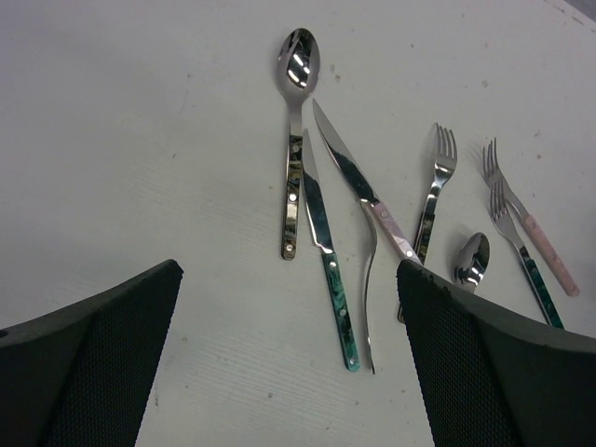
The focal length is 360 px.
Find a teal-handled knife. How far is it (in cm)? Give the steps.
Position in the image: (315, 207)
Opposite edges: (302, 151), (353, 370)
Apparent size = √((353 - 302)² + (370 - 151)²) = 225 px
Actual size ≈ 21.4 cm
Distance = focal length · actual size / apparent size = 360 · 21.4 / 225 = 34.2 cm
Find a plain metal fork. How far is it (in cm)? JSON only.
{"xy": [445, 160], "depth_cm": 37.0}
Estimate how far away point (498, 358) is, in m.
0.071
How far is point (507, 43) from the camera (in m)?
0.423
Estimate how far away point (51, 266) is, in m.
0.287
